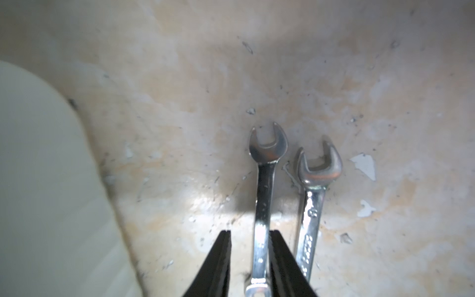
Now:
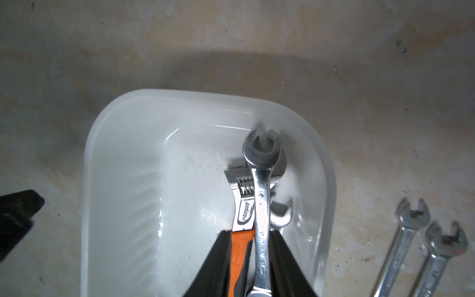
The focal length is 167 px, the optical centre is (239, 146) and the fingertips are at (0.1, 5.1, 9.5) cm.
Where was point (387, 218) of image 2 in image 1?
[240, 158]
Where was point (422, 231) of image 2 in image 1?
[290, 163]
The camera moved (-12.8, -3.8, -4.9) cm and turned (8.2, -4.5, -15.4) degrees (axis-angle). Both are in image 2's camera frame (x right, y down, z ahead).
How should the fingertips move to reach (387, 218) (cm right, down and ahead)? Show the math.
In image 1: (240, 158)
Lens distortion: small
Without the rotation = (240, 158) rotated by (-8.2, 4.5, 15.4) degrees = (247, 184)
Disparity in x = 247 - 387 = -140 px
Pixels from centre = 247 - 239 = 8 px
Depth = (focal length * move right - pixels from centre * move ahead) / disparity = (167 * (-12.8) - 8 * (-4.9)) / (-140) = (-2137.6 - (-39.2)) / (-140) = -2098.4 / (-140) = 15.0 cm
Right of the camera ≈ 13.3 cm
Down from the camera ≈ 6.0 cm
From the fingertips = (right, down, depth) - fingertips = (13.3, 6.0, 15.0) - (0.1, 5.1, 9.5) = (13.2, 0.9, 5.5) cm
Between the fingers? no
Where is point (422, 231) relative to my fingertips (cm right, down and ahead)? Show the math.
In image 1: (290, 163)
Lens distortion: small
Without the rotation = (290, 163) rotated by (-8.2, 4.5, 15.4) degrees = (296, 204)
Disparity in x = 296 - 422 = -126 px
Pixels from centre = 296 - 239 = 57 px
Depth = (focal length * move right - pixels from centre * move ahead) / disparity = (167 * (-12.8) - 57 * (-4.9)) / (-126) = (-2137.6 - (-279.3)) / (-126) = -1858.3 / (-126) = 14.7 cm
Right of the camera ≈ 16.2 cm
Down from the camera ≈ 7.1 cm
From the fingertips = (right, down, depth) - fingertips = (16.2, 7.1, 14.7) - (0.1, 5.1, 9.5) = (16.1, 2.0, 5.2) cm
Between the fingers? no
